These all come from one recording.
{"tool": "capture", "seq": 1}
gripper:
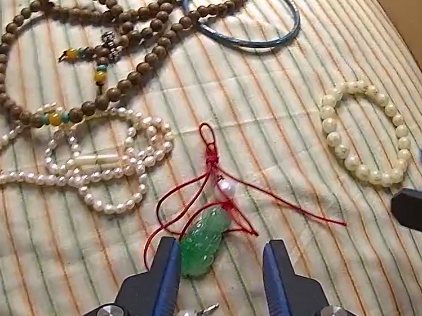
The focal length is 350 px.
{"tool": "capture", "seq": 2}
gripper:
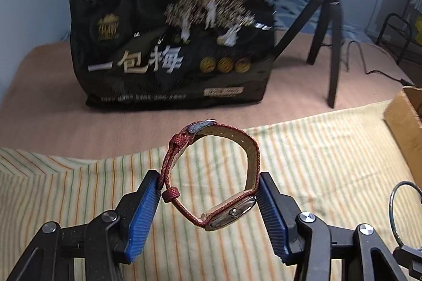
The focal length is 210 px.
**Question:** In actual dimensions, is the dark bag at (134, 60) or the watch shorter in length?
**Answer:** The watch.

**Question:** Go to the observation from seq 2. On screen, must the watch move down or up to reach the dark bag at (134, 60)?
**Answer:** Up.

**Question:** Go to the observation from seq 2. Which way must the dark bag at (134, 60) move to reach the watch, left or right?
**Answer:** Right.

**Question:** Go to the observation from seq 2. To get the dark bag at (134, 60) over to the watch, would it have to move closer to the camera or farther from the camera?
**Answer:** Closer.

